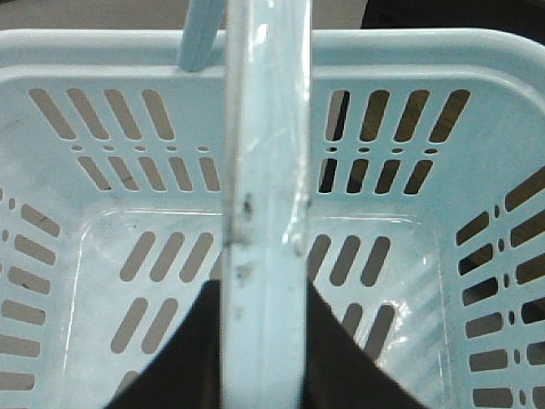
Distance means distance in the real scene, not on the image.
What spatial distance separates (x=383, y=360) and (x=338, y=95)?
0.483 feet

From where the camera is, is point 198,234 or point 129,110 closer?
point 129,110

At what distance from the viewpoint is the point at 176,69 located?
23.1 centimetres

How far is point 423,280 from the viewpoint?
32.6 cm

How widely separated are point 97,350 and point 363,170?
0.597ft

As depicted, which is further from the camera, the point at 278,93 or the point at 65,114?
the point at 65,114

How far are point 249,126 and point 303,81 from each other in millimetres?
12

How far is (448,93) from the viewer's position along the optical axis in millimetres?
241

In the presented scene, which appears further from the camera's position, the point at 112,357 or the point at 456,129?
the point at 112,357

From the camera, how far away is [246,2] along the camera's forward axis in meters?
0.101

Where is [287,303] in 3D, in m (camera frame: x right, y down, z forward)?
(0.002, 0.015, 0.086)

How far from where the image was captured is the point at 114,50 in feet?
0.746

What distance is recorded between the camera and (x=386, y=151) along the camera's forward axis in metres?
0.292

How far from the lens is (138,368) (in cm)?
31.5

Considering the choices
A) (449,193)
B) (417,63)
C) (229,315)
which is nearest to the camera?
(229,315)

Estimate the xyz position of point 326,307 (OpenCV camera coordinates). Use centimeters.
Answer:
(0.9, 1.8, 9.8)

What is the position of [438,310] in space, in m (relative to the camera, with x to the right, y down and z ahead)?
(0.091, 0.058, 0.318)

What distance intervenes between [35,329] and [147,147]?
113 mm

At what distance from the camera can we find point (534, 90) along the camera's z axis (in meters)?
0.222

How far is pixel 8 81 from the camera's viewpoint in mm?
234

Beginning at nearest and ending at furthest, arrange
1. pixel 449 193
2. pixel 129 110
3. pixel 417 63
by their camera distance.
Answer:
1. pixel 417 63
2. pixel 129 110
3. pixel 449 193

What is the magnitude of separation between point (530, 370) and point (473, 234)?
8.7cm

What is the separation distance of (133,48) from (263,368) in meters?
0.178
